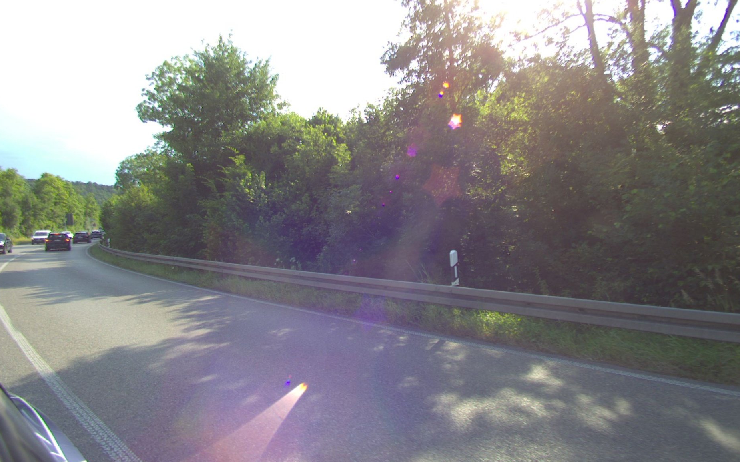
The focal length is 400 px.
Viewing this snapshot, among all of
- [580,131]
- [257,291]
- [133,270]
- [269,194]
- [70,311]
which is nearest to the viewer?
[70,311]

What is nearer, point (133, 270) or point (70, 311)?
point (70, 311)

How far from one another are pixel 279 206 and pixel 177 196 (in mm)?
7882

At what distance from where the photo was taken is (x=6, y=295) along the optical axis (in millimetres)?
10111

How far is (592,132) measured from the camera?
1202 centimetres

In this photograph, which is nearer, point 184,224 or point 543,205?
point 543,205

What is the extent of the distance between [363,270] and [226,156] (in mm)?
14437

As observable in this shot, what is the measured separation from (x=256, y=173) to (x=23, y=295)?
8684mm

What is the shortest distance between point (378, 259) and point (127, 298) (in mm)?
6171

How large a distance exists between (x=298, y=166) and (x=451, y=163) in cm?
1015

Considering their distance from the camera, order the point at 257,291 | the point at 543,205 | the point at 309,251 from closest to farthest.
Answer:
the point at 257,291, the point at 543,205, the point at 309,251

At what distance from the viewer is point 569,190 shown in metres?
10.5

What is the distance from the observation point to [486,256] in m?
10.1

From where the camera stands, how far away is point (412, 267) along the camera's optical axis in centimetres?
915

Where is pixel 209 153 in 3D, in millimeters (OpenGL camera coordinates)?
(-8216, 3864, -20315)

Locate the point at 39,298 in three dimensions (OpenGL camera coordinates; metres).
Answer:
(-8.13, -1.62, -9.69)

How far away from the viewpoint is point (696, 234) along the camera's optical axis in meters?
5.97

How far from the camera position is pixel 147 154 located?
194 ft

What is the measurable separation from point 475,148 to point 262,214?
317 inches

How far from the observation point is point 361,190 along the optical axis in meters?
10.1

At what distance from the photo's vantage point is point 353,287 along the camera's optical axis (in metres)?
7.91

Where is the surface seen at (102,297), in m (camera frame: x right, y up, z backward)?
(-6.61, -1.60, -9.76)

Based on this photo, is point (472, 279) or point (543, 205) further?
point (543, 205)
